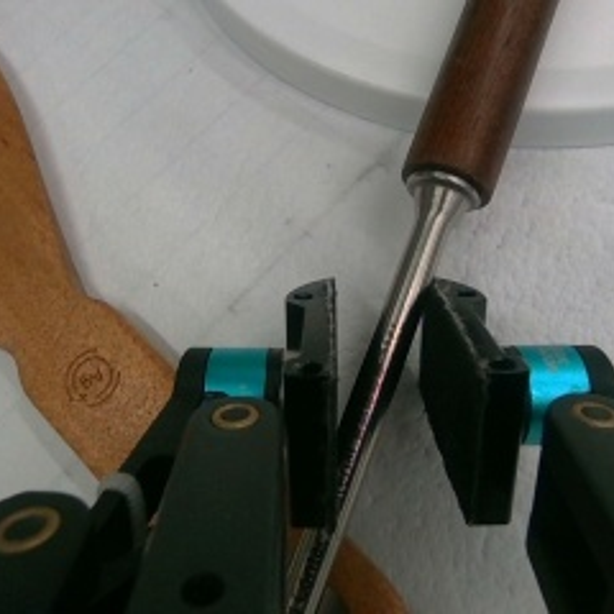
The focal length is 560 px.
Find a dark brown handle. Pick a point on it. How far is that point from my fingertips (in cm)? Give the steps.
Where the fingertips would meet: pixel (367, 338), depth ≈ 11.2 cm
Dark brown handle: pixel (487, 72), depth ≈ 8.9 cm
Forward = object depth - fingertip depth = 8.9 - 11.2 = -2.3 cm
Right of the fingertips ≈ 1.7 cm
Down from the fingertips ≈ -4.4 cm
Distance = sqrt(forward^2 + right^2 + down^2) = sqrt((-2.3)^2 + 1.7^2 + (-4.4)^2) = 5.2 cm
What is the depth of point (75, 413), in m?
0.110
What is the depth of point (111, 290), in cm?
12.7
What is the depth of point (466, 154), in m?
0.085
